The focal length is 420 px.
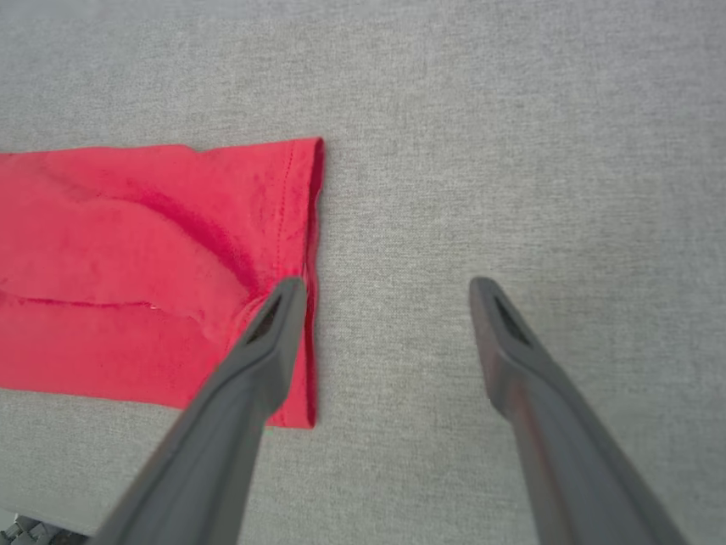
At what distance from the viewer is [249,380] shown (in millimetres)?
77

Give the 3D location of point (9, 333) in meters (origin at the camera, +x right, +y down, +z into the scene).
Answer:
(-0.222, 0.038, 0.263)

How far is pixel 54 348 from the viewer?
0.25m

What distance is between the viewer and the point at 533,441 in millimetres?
69

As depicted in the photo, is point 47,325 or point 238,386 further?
point 47,325

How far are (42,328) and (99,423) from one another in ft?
0.23

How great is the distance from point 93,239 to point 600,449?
0.852 feet

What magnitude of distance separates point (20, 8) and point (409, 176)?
1.235 ft

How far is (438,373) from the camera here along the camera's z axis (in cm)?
18.6

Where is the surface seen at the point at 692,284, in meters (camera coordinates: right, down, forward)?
(0.135, 0.005, 0.162)

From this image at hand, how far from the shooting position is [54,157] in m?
0.26

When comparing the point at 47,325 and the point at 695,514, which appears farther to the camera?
the point at 47,325

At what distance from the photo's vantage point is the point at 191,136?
242 millimetres

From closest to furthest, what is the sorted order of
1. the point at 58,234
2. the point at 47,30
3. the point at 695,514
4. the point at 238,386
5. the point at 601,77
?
the point at 238,386, the point at 695,514, the point at 601,77, the point at 58,234, the point at 47,30

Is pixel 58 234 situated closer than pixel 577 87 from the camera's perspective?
No

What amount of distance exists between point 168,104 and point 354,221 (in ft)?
0.47

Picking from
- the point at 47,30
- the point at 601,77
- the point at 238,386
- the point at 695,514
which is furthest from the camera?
the point at 47,30

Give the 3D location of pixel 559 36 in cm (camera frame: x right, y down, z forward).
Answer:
(9.5, -11.4, 19.2)

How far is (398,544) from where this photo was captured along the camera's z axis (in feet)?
0.61

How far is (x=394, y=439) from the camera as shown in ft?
0.62

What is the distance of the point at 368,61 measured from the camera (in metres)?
0.22

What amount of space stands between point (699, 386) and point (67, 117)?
38.3 centimetres

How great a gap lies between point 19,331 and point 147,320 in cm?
10.2
